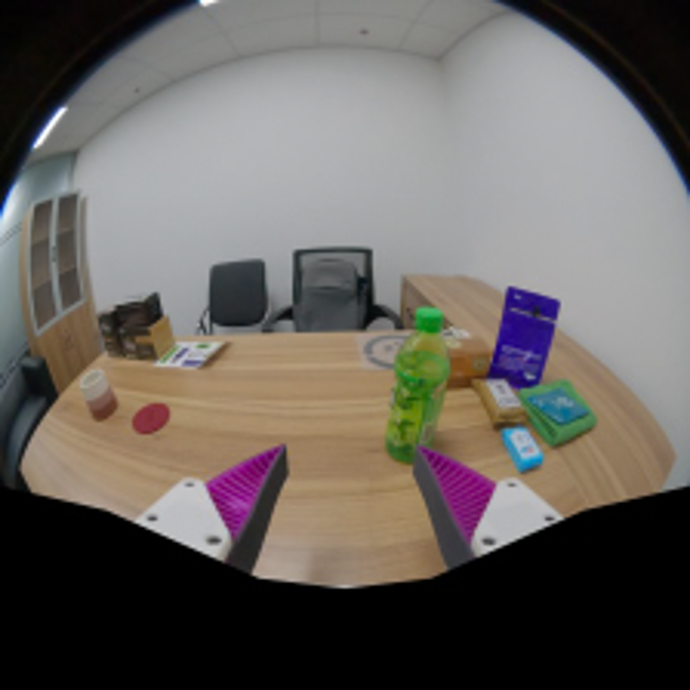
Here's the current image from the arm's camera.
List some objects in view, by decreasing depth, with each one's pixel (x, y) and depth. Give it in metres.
black office chair: [238, 291]; 1.439 m
black office chair: [334, 288]; 1.236 m
booklet: [186, 355]; 0.597 m
brown cardboard box: [140, 343]; 0.545 m
black box: [146, 309]; 0.517 m
brown cardboard box: [469, 355]; 0.445 m
purple pouch bag: [528, 318]; 0.421 m
brown snack package: [500, 401]; 0.378 m
red round coaster: [149, 420]; 0.374 m
blue small packet: [559, 405]; 0.342 m
green folded cloth: [549, 432]; 0.316 m
blue small packet: [522, 448]; 0.297 m
green plastic bottle: [423, 361]; 0.263 m

